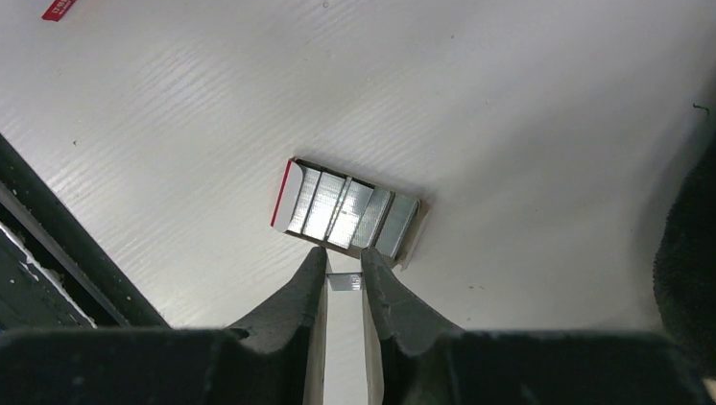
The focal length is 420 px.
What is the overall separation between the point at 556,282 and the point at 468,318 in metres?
0.051

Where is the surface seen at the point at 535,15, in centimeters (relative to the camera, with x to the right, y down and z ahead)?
(7.9, -8.3, 18.6)

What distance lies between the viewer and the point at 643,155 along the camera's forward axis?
203mm

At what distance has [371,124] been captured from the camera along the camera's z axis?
0.677 ft

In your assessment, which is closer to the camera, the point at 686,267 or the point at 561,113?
the point at 686,267

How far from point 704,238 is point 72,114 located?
0.298m

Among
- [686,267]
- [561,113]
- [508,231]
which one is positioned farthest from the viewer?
[508,231]

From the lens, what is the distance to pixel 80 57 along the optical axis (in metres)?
0.206

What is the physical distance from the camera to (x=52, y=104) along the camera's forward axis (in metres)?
0.215

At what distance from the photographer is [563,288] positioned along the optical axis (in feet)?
0.748

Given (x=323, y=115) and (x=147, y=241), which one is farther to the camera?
(x=147, y=241)

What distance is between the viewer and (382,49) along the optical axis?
19.5cm

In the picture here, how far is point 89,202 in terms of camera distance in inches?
9.14

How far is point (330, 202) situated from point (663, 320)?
16.3cm

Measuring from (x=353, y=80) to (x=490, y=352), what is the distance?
182 millimetres

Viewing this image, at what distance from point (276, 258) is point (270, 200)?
3.5 centimetres

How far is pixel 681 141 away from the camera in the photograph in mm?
199

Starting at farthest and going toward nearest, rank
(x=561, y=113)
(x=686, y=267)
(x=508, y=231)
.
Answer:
(x=508, y=231) > (x=561, y=113) > (x=686, y=267)

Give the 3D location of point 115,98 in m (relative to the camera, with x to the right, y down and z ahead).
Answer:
(-0.126, -0.054, 0.211)

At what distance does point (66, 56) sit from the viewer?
0.676 ft

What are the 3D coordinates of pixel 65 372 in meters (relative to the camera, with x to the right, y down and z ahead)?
(-0.023, 0.013, 0.032)

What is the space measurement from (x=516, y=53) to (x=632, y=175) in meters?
0.084
